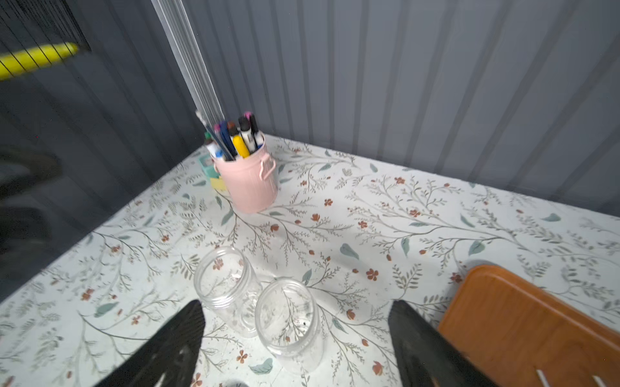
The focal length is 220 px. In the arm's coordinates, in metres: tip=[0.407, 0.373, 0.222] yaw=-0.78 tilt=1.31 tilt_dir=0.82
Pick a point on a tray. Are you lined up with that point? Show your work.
Tray: at (517, 329)
Spot straight below the gripper: below the image
Error right in the image ≈ 0.224 m
Error up in the image ≈ 0.050 m
Image right, in the arm's axes = (cos(yaw), sin(yaw)) = (cos(-0.78), sin(-0.78)) = (0.711, -0.703)
Image up, in the arm's axes = (-sin(yaw), cos(yaw)) = (0.703, 0.711)
Move = error right · image right + error up · image up = 0.224 · (0.711, -0.703) + 0.050 · (0.703, 0.711) = (0.194, -0.122) m
Target = tip + move = (0.407, 0.373) + (0.194, -0.122) = (0.601, 0.251) m
Length of the move = √(0.194² + (-0.122)²) = 0.229 m
Lined up (within 0.02 m)? 0.229 ≥ 0.02, so no
